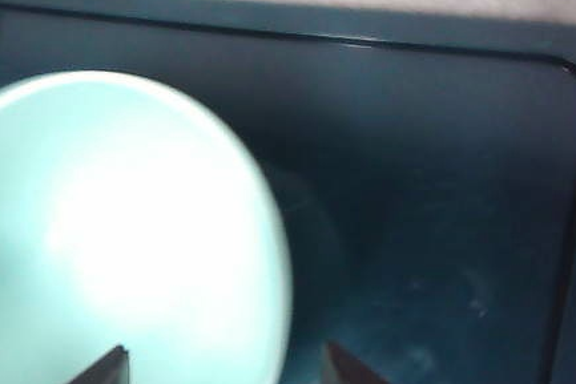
the dark tray at (479, 207) lateral offset from jaws: 7.6cm to the right.
the dark tray at (479, 207) depth along approach from the gripper tips: 6.4cm.
the dark tray at (479, 207) vertical misalignment, end effector frame: 1.1cm up.
